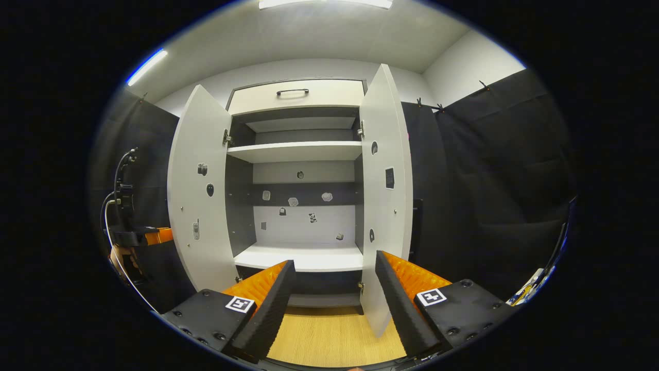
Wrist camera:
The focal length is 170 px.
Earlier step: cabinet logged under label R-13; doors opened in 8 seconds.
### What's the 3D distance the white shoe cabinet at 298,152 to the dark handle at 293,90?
The distance is about 26.8 centimeters.

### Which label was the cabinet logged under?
The cabinet was logged under label R-13.

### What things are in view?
An open white cabinet with shelves, black curtains, a ceiling light, a wooden surface and black and orange gripper fingers are in view.

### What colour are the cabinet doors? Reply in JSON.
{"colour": "white"}

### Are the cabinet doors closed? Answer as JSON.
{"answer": "no"}

